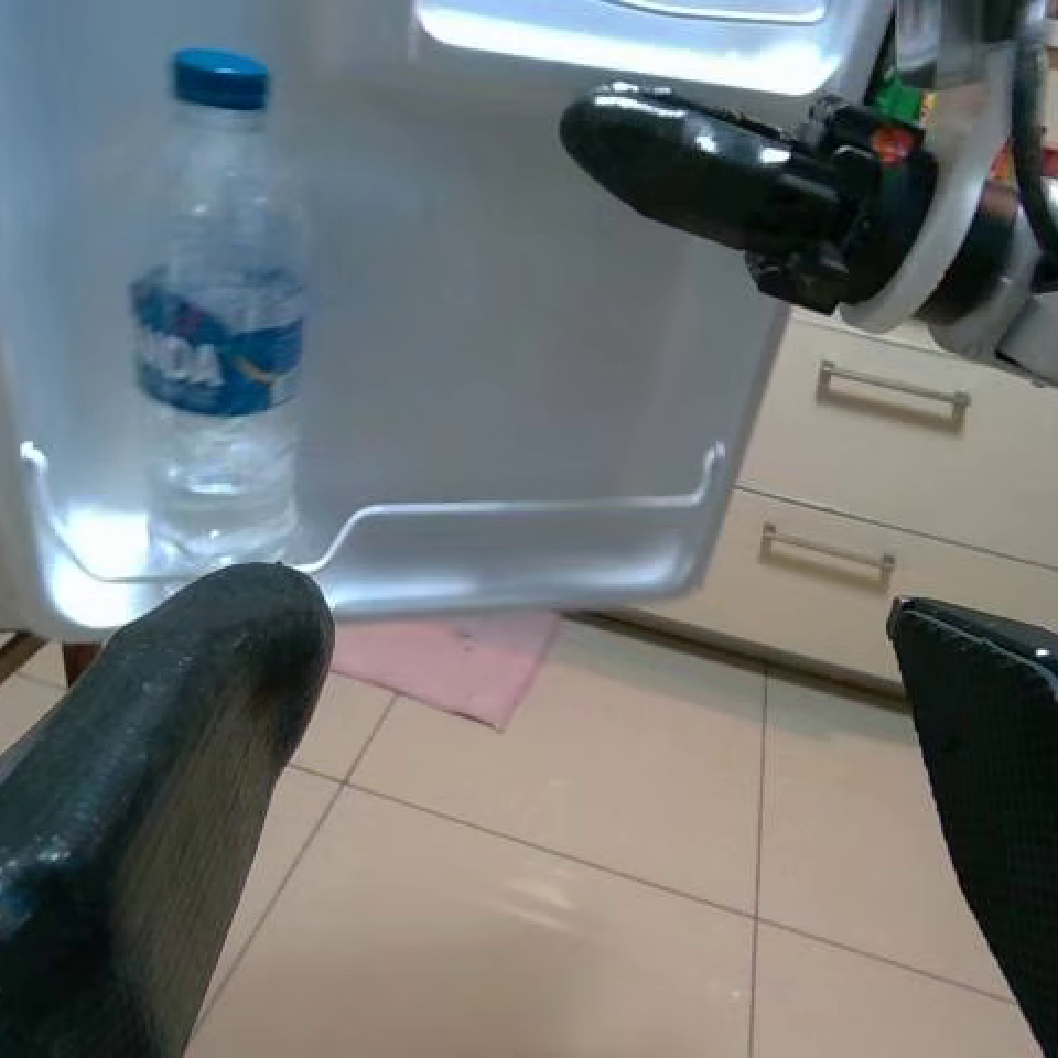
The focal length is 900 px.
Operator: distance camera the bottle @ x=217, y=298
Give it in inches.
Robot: 11.2 in
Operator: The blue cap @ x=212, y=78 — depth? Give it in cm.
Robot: 25.6 cm
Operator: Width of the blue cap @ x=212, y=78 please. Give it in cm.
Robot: 1.6 cm
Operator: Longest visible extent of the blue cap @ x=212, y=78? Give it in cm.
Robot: 2.6 cm
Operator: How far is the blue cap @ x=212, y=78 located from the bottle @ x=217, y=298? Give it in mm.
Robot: 64 mm
